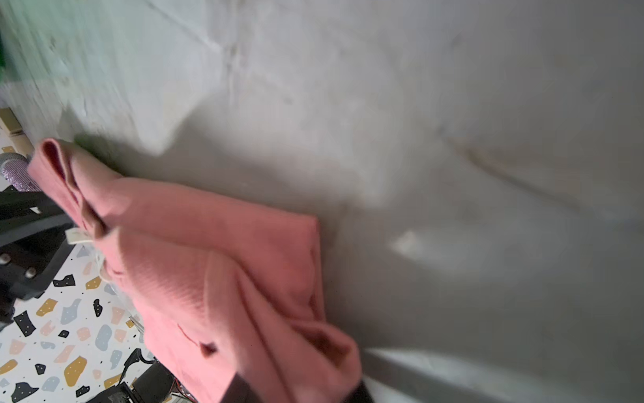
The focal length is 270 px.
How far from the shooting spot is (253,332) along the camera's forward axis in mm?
66

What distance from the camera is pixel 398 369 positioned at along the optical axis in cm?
8.2

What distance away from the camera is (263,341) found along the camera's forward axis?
66mm

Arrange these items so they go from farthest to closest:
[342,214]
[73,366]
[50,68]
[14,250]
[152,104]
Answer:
[73,366] → [14,250] → [50,68] → [152,104] → [342,214]

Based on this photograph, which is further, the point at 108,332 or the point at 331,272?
the point at 108,332

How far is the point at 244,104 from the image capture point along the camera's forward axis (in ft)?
0.214

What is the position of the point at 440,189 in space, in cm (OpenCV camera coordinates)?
(2.1, -0.2, 4.9)

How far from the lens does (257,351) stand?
0.208 ft

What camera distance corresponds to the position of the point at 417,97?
0.144 ft

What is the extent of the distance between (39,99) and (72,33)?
16.1 centimetres

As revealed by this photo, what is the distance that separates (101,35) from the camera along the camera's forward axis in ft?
0.301

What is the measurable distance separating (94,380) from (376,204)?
95.5 centimetres

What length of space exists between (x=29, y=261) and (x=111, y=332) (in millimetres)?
669

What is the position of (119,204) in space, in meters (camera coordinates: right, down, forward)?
(-0.088, 0.001, 0.106)

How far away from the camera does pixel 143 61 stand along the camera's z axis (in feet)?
0.273

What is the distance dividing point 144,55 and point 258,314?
84 millimetres

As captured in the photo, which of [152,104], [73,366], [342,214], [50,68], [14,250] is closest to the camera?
[342,214]

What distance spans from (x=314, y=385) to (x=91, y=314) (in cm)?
88.4

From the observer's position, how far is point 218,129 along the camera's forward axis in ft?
0.250

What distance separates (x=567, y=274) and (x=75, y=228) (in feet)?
0.955

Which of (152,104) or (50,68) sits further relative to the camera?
(50,68)

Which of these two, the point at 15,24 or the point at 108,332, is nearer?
the point at 15,24

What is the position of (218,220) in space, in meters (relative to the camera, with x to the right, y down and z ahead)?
(-0.033, 0.006, 0.081)
